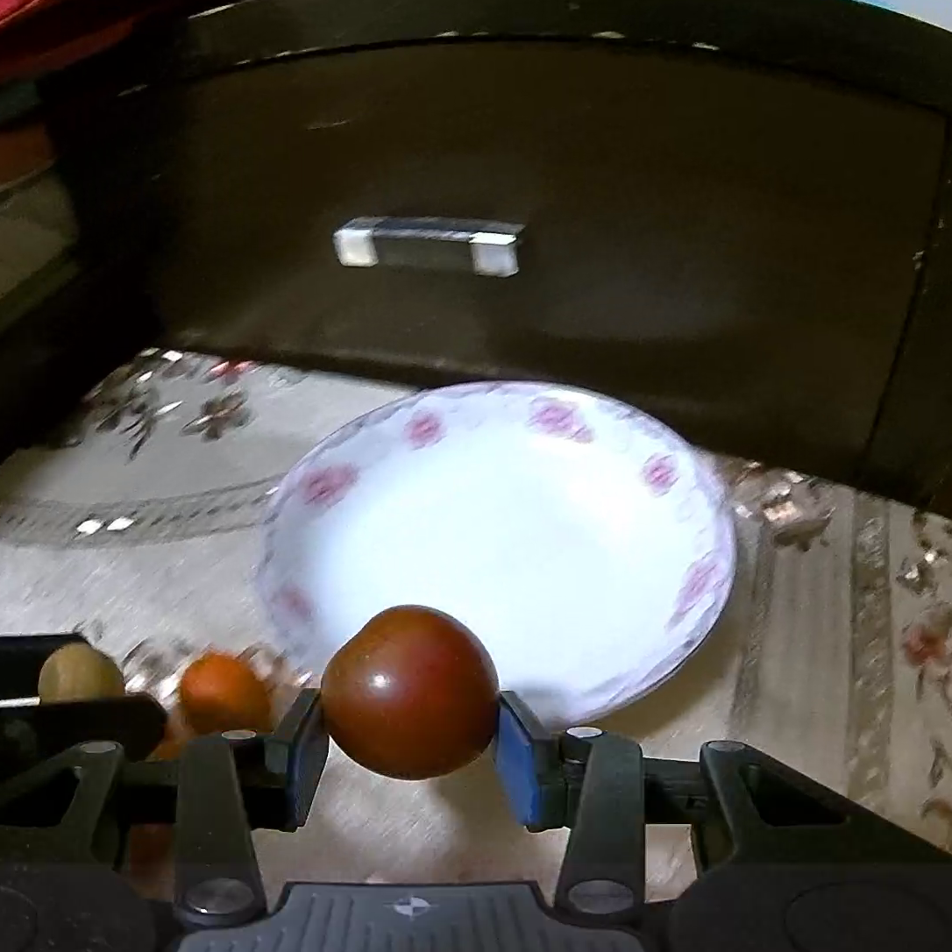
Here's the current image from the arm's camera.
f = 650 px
Q1. How much jaw opening does the brown fruit @ (413,684) require? Give it in mm. Number only.
A1. 35

Q2. Which is the more distant of the brown fruit @ (413,684) and the white floral plate @ (554,518)?
A2. white floral plate

